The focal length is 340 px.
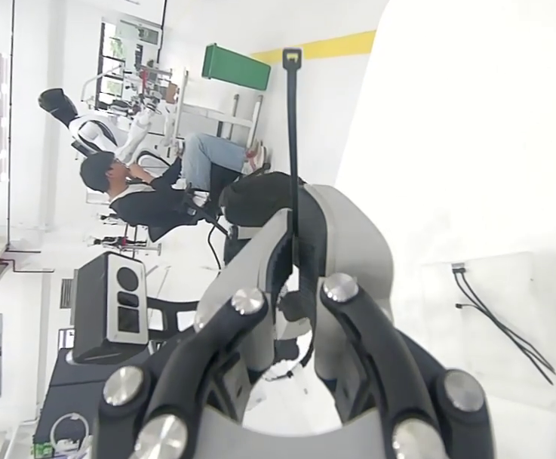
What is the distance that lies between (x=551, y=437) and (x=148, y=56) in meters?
6.963

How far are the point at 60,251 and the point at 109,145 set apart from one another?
458.1cm

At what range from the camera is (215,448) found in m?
0.062

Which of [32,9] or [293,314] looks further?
[32,9]

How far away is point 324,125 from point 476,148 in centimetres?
162.3

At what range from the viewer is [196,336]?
8.1 centimetres

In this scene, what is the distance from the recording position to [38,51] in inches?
221.48

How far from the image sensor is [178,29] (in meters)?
5.517

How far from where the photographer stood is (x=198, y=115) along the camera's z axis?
289.5 centimetres

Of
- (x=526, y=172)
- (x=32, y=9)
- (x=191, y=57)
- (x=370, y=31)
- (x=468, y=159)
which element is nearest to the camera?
(x=526, y=172)

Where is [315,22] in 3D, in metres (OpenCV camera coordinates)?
(0.240, -1.307, 2.006)

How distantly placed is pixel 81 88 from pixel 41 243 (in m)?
2.826

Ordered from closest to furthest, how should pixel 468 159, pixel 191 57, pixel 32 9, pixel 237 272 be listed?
pixel 237 272, pixel 468 159, pixel 191 57, pixel 32 9

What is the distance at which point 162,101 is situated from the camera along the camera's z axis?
2.617 m

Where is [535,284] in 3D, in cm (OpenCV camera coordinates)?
(18.6, 3.9, 23.7)

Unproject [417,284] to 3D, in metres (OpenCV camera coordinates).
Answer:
(0.140, 0.054, 0.333)

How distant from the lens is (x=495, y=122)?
0.269 m

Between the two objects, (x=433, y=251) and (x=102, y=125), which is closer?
(x=433, y=251)

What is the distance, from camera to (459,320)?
290 mm

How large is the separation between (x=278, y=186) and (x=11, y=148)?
7.360m

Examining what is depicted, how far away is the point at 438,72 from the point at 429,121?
0.049m

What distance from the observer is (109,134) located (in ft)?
8.133

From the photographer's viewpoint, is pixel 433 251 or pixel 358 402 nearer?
pixel 358 402
